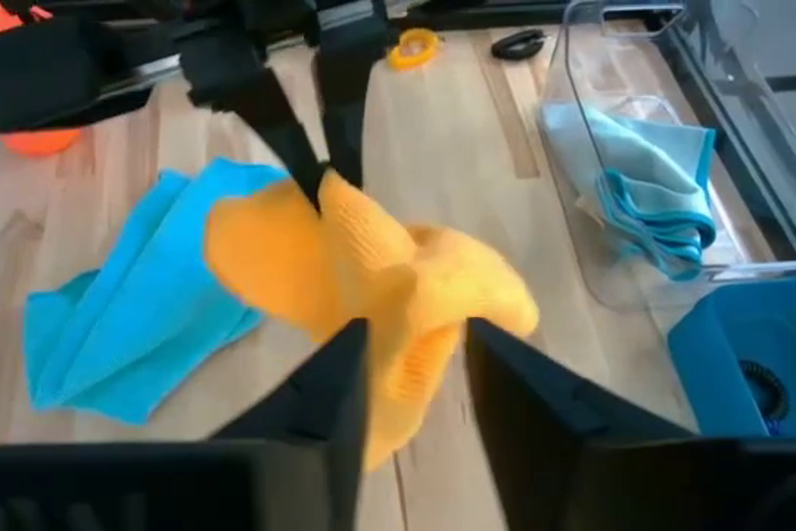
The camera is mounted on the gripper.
jaw tip to the pale blue cloth at (646, 196) distance (centimetres) ... 31.9
the teal cloth at (126, 329) L/R ... left
